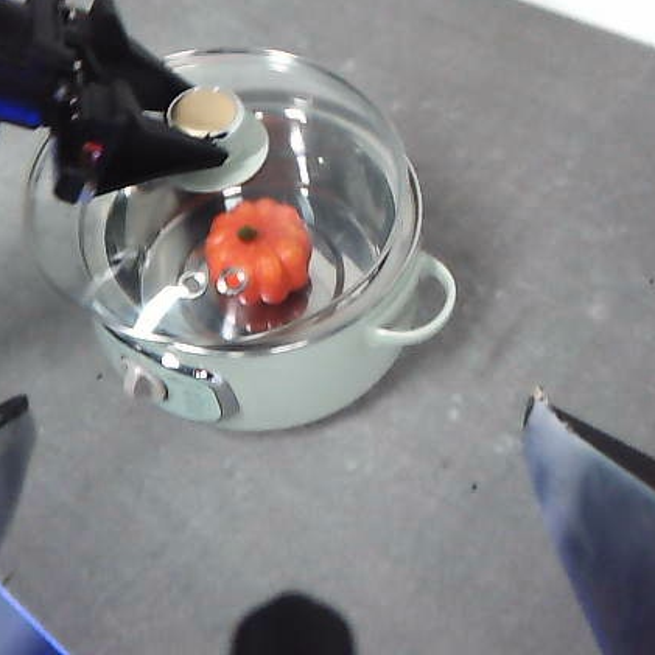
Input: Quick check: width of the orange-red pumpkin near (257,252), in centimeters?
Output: About 8.1cm
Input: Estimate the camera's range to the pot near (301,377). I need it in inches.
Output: About 17.6in
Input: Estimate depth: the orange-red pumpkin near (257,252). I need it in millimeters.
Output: About 494mm
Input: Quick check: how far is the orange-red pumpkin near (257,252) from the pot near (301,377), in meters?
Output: About 0.098m
